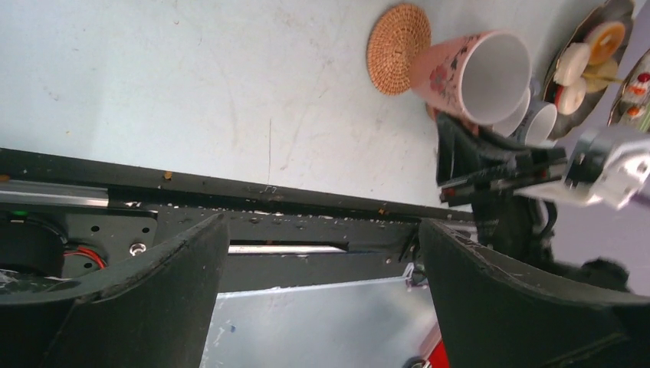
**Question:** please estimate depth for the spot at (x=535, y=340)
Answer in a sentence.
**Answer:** That's 0.066 m.

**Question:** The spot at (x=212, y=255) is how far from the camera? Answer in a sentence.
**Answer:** It's 0.128 m away.

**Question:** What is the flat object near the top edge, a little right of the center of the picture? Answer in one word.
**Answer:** Coaster

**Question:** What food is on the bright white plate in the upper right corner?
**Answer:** The plate there is dark, not bright white, and it holds ring-shaped and round treats.

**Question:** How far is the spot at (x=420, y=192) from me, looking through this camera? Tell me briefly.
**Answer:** About 0.547 m.

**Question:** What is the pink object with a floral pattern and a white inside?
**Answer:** A mug

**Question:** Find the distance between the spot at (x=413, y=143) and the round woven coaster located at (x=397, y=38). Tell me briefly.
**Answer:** approx 0.158 m

